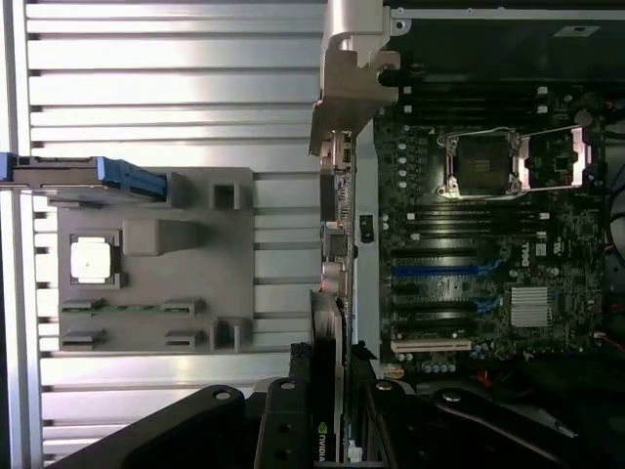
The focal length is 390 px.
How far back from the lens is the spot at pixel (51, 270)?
Approximately 0.436 m.
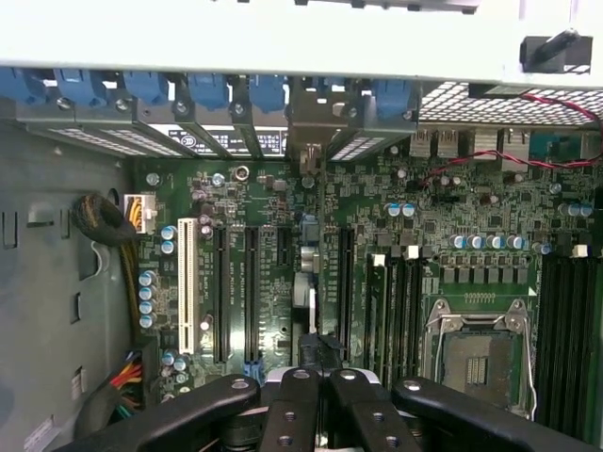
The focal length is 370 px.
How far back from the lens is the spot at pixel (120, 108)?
Approximately 0.128 m.
